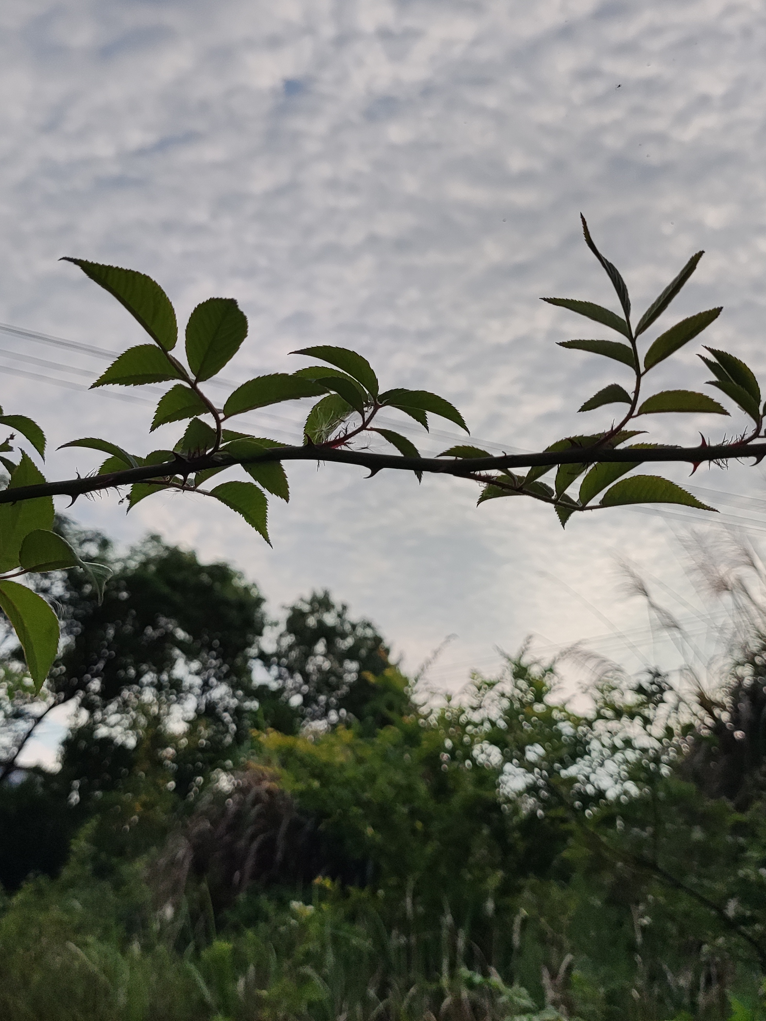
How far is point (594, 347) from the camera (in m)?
0.42
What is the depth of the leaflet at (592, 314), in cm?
42.0
